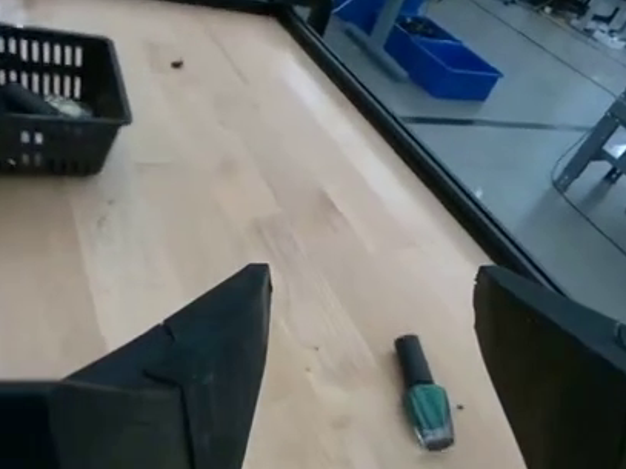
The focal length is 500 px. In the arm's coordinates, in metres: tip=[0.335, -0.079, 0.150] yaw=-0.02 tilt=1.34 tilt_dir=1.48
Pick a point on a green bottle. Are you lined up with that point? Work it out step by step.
Green bottle: at (423, 397)
Spot straight below the gripper: below the image
Gap right in the image ~ 0.089 m
Gap up in the image ~ 0.077 m
Image right, in the arm's axes = (cos(yaw), sin(yaw)) = (cos(-0.02), sin(-0.02)) = (1.000, -0.020)
Image up, in the arm's axes = (-sin(yaw), cos(yaw)) = (0.020, 1.000)
Move = gap right * image right + gap up * image up = 0.089 * (1.000, -0.020) + 0.077 * (0.020, 1.000) = (0.091, 0.075) m
Target = tip + move = (0.335, -0.079) + (0.091, 0.075) = (0.426, -0.004) m
Length of the move = sqrt(0.091**2 + 0.075**2) = 0.118 m
Lined up (within 0.02 m)? 0.118 >= 0.02, so no
